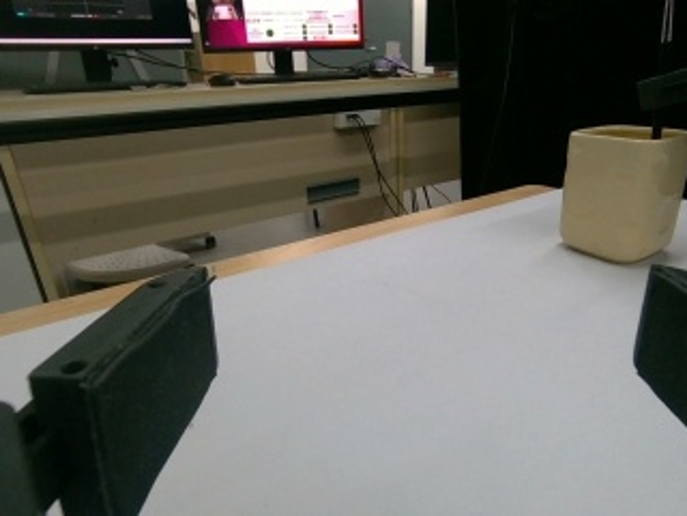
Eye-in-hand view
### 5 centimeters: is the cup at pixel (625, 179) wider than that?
Yes.

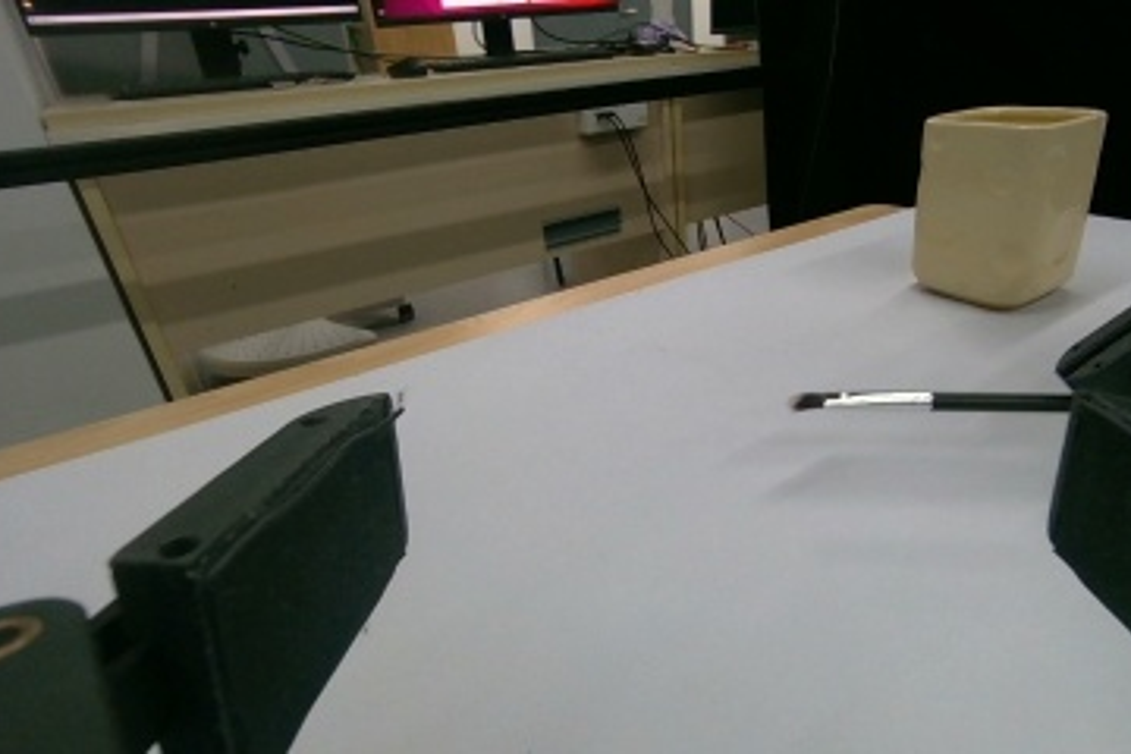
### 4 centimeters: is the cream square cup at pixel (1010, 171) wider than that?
Yes.

